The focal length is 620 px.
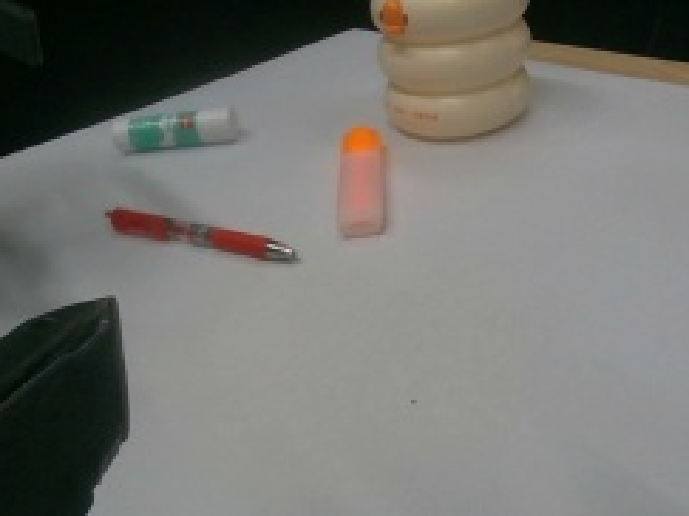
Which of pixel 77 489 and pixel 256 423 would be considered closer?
pixel 77 489

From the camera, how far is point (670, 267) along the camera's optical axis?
0.896 feet

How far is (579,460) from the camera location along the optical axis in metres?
0.199

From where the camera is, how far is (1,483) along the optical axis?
62 mm

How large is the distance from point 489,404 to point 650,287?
9.7 cm

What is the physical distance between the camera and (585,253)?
0.292m

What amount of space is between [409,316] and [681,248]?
0.434ft

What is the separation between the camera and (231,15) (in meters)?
1.042

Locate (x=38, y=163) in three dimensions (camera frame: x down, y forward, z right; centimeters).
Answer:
(-7.8, 51.8, -25.2)

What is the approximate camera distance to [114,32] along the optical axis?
0.942 meters

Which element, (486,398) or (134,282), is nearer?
(486,398)

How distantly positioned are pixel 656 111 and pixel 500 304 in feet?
0.734

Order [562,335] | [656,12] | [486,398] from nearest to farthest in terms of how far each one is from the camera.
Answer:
[486,398] < [562,335] < [656,12]

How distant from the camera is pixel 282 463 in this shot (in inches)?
8.66

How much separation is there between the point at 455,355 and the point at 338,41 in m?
0.502

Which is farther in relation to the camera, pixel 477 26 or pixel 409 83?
pixel 409 83

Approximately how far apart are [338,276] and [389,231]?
0.151 feet

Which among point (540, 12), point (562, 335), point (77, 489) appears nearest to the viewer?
point (77, 489)

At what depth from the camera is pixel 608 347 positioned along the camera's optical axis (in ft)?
0.786

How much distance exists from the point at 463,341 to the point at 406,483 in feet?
0.238

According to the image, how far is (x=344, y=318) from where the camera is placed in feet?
0.926

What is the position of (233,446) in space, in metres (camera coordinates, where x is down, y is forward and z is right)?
(0.071, 0.231, -0.042)

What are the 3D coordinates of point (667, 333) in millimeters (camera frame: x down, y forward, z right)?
(30, 240, 129)
